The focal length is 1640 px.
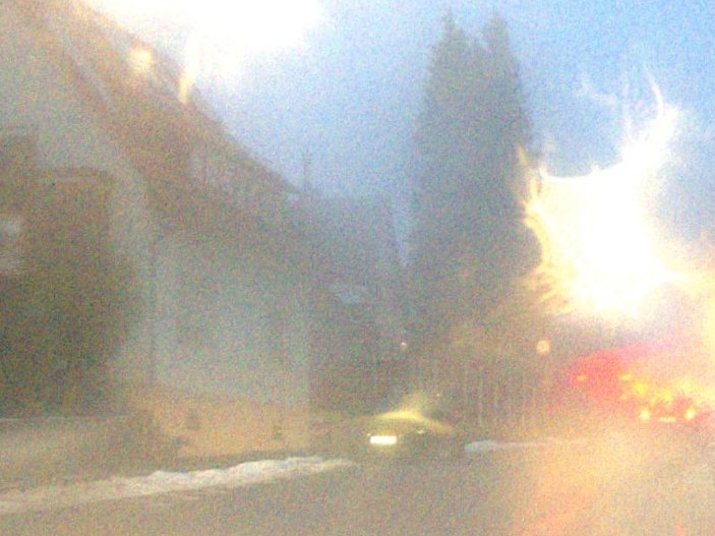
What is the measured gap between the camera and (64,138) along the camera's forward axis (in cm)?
3271

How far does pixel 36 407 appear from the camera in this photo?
2454cm

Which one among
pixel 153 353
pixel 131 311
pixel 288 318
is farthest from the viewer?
pixel 288 318

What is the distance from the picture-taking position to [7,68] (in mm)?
33251

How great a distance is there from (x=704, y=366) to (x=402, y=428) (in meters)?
15.7

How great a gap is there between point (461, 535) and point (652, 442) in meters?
30.5

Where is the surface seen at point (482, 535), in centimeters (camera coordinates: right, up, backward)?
(129, -263, -1682)

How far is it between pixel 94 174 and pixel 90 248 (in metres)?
5.76

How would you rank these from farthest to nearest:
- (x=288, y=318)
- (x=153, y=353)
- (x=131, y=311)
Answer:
(x=288, y=318)
(x=153, y=353)
(x=131, y=311)

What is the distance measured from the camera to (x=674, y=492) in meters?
21.4

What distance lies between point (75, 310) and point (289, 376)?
519 inches

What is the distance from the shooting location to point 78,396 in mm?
26972

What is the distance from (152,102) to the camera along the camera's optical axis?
34270 millimetres

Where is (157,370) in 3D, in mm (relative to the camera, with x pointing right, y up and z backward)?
(-3866, -1906, -31956)

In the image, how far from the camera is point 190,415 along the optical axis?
3385 cm

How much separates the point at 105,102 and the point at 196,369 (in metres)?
5.47

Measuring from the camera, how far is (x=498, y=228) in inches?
2421

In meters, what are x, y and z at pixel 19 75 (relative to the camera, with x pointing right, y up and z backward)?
(-6.68, 3.61, -33.18)

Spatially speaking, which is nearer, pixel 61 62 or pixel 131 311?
pixel 131 311

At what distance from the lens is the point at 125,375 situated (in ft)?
104

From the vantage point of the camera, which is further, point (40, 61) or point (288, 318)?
point (288, 318)

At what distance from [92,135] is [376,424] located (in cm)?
822

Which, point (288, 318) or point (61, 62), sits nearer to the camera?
point (61, 62)
